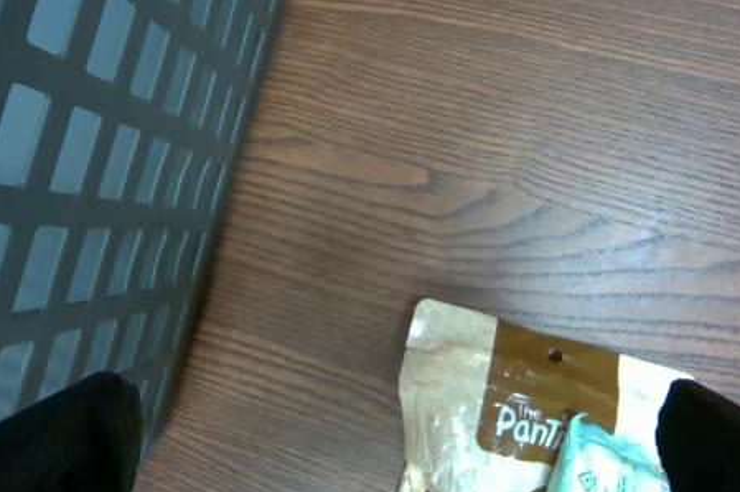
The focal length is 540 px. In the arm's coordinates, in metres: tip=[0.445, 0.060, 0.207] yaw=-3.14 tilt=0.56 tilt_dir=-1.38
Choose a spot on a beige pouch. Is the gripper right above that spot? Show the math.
Beige pouch: pixel (498, 380)
Spot straight below the gripper: (431, 314)
Gap right in the picture ≈ 0.034 m
Gap up in the picture ≈ -0.030 m
Picture right, in the arm's axes = (cos(yaw), sin(yaw)) = (cos(-3.14), sin(-3.14)) = (-1.000, -0.002)
Picture up, in the arm's axes = (-sin(yaw), cos(yaw)) = (0.002, -1.000)
Move = gap right · picture right + gap up · picture up = 0.034 · (-1.000, -0.002) + (-0.030) · (0.002, -1.000) = (-0.034, 0.030) m
Target = tip + move = (0.445, 0.060) + (-0.034, 0.030) = (0.411, 0.090) m
Distance to move = √((-0.034)² + 0.030²) = 0.045 m
Lined up (within 0.02 m)? 0.045 ≥ 0.02, so no
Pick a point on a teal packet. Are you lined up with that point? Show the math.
Teal packet: pixel (608, 479)
Spot straight below the gripper: (431, 314)
Gap right in the picture ≈ 0.083 m
Gap up in the picture ≈ -0.071 m
Picture right, in the arm's axes = (cos(yaw), sin(yaw)) = (cos(-3.14), sin(-3.14)) = (-1.000, -0.002)
Picture up, in the arm's axes = (-sin(yaw), cos(yaw)) = (0.002, -1.000)
Move = gap right · picture right + gap up · picture up = 0.083 · (-1.000, -0.002) + (-0.071) · (0.002, -1.000) = (-0.083, 0.071) m
Target = tip + move = (0.445, 0.060) + (-0.083, 0.071) = (0.362, 0.131) m
Distance to move = √((-0.083)² + 0.071²) = 0.109 m
Lined up (within 0.02 m)? 0.109 ≥ 0.02, so no
